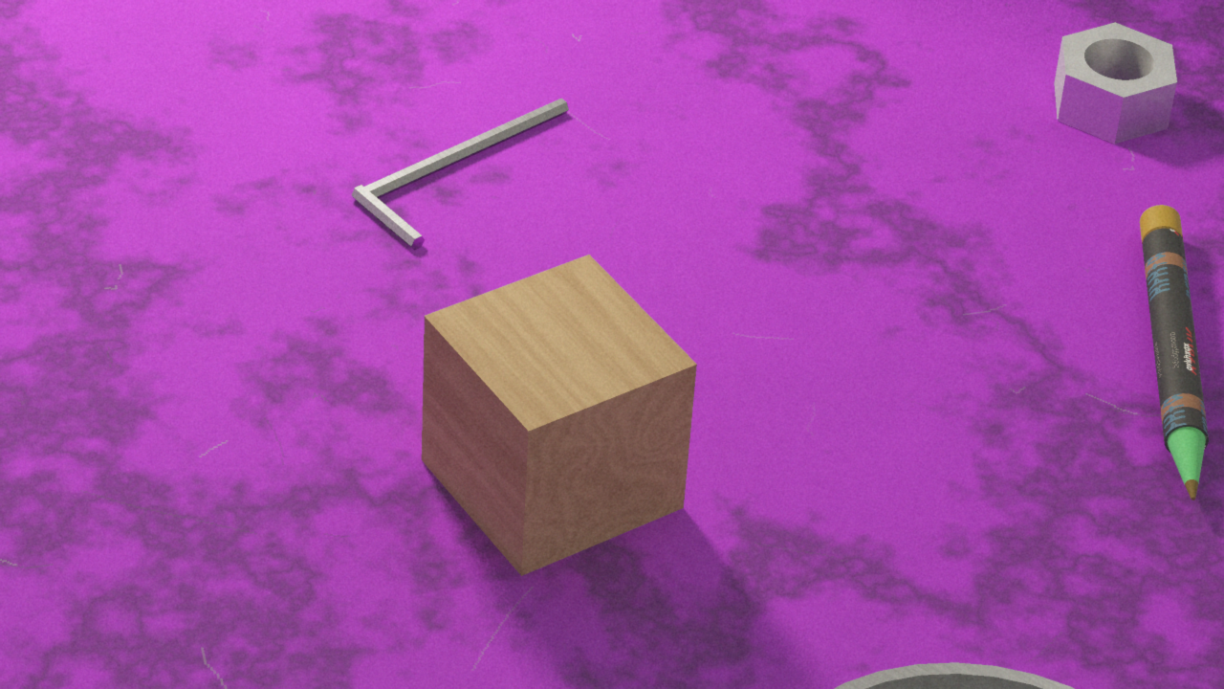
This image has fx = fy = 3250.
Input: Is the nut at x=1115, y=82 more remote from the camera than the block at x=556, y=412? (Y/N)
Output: Y.
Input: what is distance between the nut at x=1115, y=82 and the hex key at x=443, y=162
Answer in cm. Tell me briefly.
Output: Around 19.4 centimeters, point to point.
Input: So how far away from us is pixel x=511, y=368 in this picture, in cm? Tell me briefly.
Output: Looks like 77.7 centimeters.
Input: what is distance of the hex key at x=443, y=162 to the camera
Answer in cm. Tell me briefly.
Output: Depth: 90.9 centimeters.
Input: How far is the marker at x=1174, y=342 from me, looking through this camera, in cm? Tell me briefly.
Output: About 85.4 centimeters.
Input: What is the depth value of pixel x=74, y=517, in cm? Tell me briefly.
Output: It's roughly 79.9 centimeters from the lens.
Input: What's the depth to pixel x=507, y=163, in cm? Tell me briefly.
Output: About 91.5 centimeters from the camera.
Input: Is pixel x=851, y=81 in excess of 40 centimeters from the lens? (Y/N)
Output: Y.
